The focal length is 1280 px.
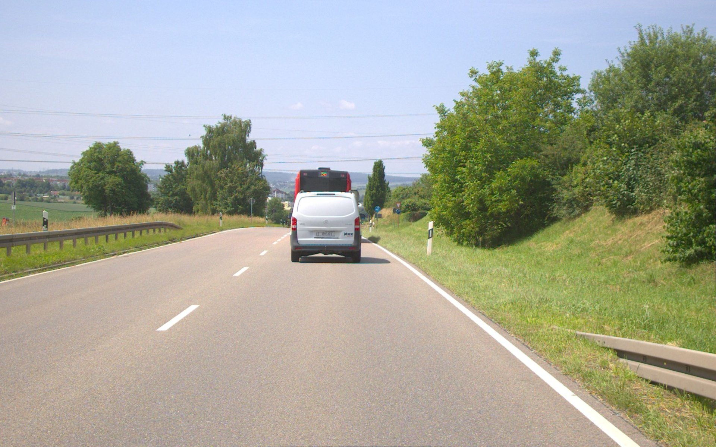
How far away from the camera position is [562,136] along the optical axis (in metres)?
49.0

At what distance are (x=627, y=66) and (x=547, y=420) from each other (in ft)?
147

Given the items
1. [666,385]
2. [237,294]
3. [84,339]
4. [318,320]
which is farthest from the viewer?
[237,294]

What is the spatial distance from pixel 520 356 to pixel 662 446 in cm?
480

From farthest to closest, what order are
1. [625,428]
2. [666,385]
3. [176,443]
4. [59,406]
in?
[666,385]
[59,406]
[625,428]
[176,443]

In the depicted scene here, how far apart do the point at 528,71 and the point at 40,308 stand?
35365mm

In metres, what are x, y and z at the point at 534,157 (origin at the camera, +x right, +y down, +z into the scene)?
(7.12, -2.45, 50.94)

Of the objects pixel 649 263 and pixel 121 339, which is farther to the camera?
pixel 649 263

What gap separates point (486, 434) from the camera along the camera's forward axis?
27.9ft

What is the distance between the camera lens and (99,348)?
13073 millimetres

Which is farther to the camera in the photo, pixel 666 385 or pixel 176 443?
pixel 666 385

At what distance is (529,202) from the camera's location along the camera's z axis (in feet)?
159

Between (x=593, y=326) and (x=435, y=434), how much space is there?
686cm

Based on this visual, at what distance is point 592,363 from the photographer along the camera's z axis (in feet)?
37.9

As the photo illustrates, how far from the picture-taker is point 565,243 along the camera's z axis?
134 feet

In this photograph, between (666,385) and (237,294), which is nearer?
(666,385)

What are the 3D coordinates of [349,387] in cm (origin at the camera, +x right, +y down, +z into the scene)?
(-5, 138, 1056)

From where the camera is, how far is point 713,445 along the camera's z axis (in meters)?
7.55

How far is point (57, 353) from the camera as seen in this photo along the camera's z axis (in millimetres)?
12682

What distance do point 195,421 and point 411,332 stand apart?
22.5 feet

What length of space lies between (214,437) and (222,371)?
3.07 meters

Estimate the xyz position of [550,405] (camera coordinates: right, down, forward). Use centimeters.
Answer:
(148, 141, 971)

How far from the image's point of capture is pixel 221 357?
12.4 m
